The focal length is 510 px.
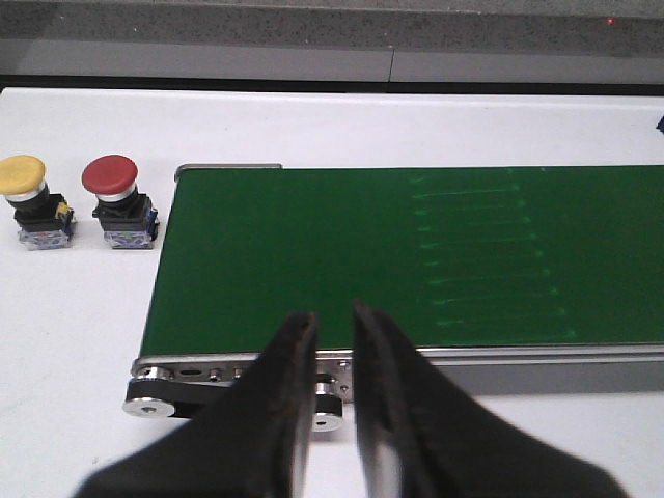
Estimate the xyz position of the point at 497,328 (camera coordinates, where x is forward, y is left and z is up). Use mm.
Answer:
(304, -98, -61)

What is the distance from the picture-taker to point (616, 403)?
347mm

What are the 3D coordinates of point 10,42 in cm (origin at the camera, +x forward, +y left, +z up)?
(51.3, 32.2, 18.4)

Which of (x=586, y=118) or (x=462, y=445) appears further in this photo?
(x=586, y=118)

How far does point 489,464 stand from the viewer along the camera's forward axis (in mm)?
61

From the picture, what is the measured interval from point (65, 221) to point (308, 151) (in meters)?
0.220

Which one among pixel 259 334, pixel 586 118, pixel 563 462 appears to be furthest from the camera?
pixel 586 118

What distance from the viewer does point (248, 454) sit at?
62mm

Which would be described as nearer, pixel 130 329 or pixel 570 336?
pixel 570 336

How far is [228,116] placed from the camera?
1.730ft

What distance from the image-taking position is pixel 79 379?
348 mm

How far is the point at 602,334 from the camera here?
0.303m

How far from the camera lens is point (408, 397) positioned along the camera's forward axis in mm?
77

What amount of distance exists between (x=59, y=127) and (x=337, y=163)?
0.279 m

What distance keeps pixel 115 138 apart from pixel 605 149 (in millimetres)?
483

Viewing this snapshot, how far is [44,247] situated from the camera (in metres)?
0.414

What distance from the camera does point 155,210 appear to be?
0.424 m

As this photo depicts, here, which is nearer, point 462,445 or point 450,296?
point 462,445

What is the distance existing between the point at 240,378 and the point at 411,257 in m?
0.258

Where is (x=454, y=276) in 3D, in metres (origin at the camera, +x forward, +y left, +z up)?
(0.327, -0.078, -0.032)

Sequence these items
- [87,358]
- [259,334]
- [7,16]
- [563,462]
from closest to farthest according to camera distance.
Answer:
[563,462] → [259,334] → [87,358] → [7,16]

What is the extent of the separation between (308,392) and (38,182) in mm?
344

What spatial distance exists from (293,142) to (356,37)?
12.2 cm
